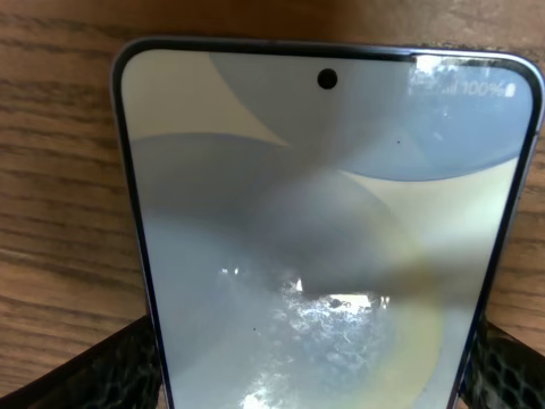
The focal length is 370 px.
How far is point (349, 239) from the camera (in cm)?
7.2
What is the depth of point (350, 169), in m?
0.066
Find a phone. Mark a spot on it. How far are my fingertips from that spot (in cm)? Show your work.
Where the fingertips would meet: pixel (315, 336), depth: about 9.5 cm
Phone: pixel (326, 159), depth: about 6.5 cm
Ahead = object depth - fingertip depth = 6.5 - 9.5 = -3.0 cm
Right of the fingertips: about 0.2 cm
Down from the fingertips: about -4.2 cm
Total distance = sqrt(ahead^2 + right^2 + down^2) = sqrt((-3.0)^2 + 0.2^2 + (-4.2)^2) = 5.2 cm
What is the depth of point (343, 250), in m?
0.074
